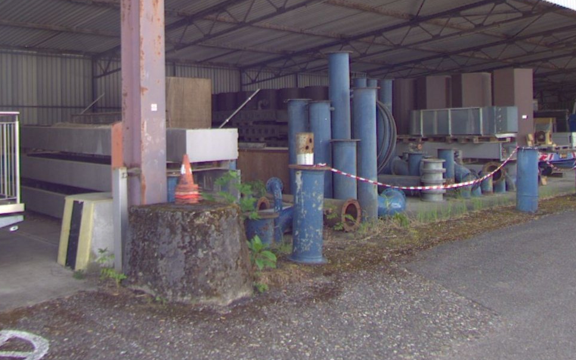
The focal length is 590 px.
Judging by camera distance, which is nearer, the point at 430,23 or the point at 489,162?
the point at 489,162

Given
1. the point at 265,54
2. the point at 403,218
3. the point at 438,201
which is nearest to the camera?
the point at 403,218

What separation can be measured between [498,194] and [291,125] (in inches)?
175

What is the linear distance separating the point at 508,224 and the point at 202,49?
1561 centimetres

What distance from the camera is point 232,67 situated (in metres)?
25.8

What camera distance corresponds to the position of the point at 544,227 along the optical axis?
29.6ft

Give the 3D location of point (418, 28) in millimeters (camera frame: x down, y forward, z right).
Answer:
(-5567, 23276, 4874)

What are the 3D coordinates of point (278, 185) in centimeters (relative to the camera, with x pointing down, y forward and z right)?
(7, 761, -13)

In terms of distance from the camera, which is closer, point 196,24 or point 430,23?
point 196,24

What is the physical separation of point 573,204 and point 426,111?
15.3ft

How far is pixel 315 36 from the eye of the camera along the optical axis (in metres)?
22.5

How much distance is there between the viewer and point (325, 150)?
9.01m

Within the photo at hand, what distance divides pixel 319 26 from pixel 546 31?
1007cm

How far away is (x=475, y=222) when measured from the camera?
9188 mm

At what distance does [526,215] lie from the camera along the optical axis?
10200 mm

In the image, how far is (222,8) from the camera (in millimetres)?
15857

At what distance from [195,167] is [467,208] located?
5.18 metres

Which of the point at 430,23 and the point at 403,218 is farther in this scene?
the point at 430,23

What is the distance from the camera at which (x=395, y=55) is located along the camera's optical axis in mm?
28861

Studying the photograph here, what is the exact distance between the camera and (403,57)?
1160 inches

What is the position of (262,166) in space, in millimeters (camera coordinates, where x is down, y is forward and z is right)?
(-226, 10359, -459)

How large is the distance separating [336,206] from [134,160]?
3313mm

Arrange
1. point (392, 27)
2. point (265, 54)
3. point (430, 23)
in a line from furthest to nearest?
point (265, 54) → point (430, 23) → point (392, 27)
